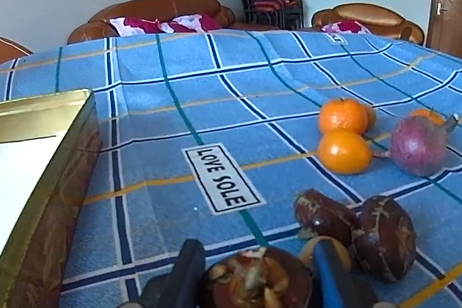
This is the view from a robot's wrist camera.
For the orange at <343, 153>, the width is 4.2 centimetres.
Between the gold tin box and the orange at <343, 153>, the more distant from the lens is the orange.
